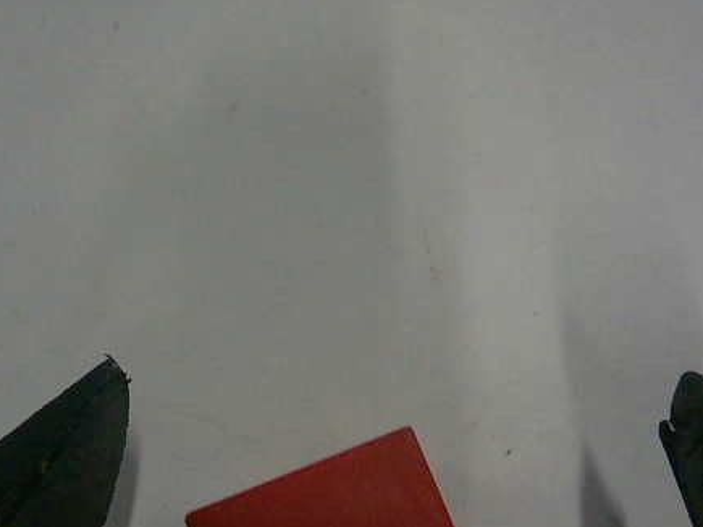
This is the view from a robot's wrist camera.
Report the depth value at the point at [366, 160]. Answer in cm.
Approximately 15.5 centimeters.
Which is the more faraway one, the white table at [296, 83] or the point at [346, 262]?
I think the white table at [296, 83].
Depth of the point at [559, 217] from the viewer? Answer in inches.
Close to 5.9 inches.
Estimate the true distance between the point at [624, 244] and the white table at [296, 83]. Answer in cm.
I get 8.8 centimeters.
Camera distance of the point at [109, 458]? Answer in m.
Estimated at 0.091 meters.
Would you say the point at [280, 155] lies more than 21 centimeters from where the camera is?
No.
